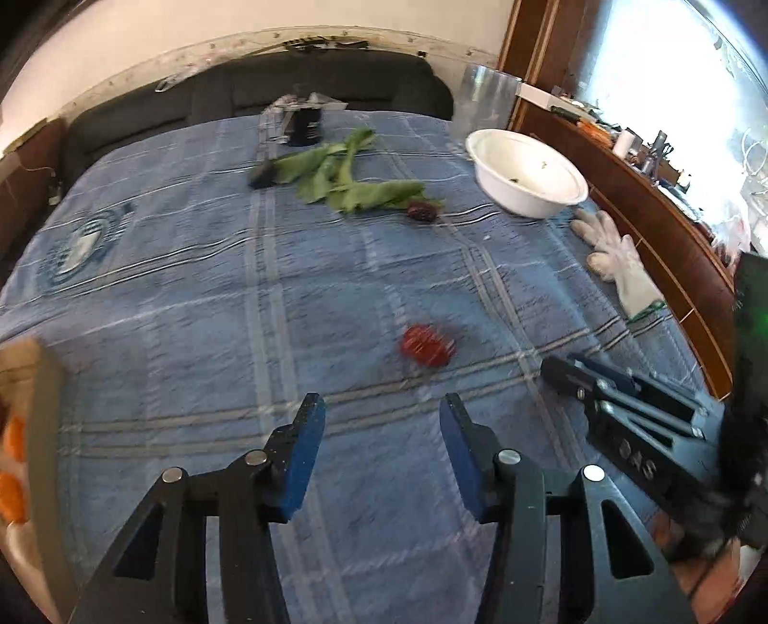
**Which piece, right or left, would the white work glove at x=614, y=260 land in if the picture were sliced top to bottom at a point between the dark red fruit at x=422, y=343 and the white work glove?**
right

**To pan the camera from the white work glove toward the dark red fruit at x=422, y=343, which way should it turn, left or right?**
left

